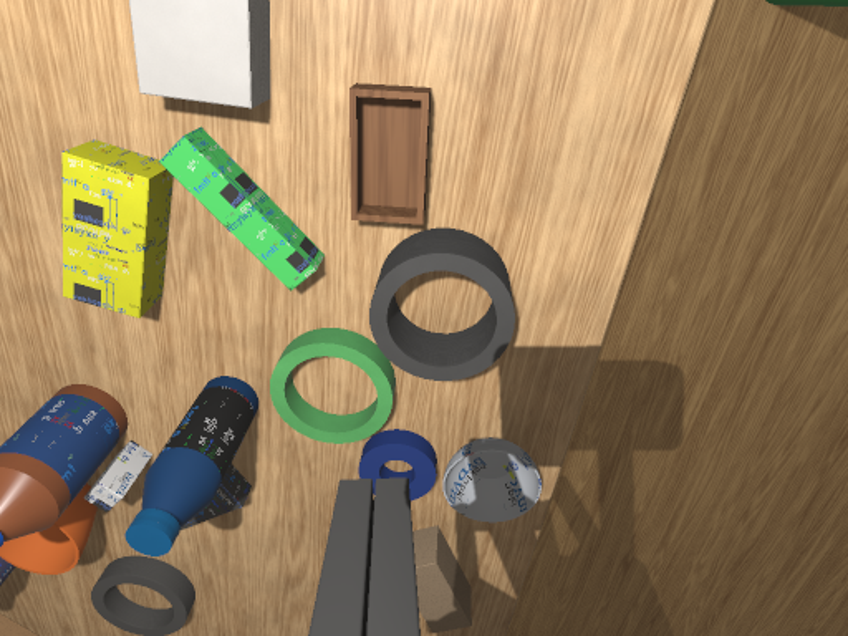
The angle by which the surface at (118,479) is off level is 90 deg.
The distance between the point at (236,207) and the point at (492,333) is 19.5 cm.
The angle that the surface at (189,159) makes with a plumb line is 89 deg.
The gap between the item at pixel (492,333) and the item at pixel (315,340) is 2.3 cm.
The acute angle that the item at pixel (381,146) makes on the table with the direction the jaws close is 87 deg.
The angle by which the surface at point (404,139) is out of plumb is 90 deg.
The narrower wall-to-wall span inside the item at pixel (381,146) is 4.0 cm.
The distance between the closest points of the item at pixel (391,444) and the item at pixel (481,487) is 1.0 cm.
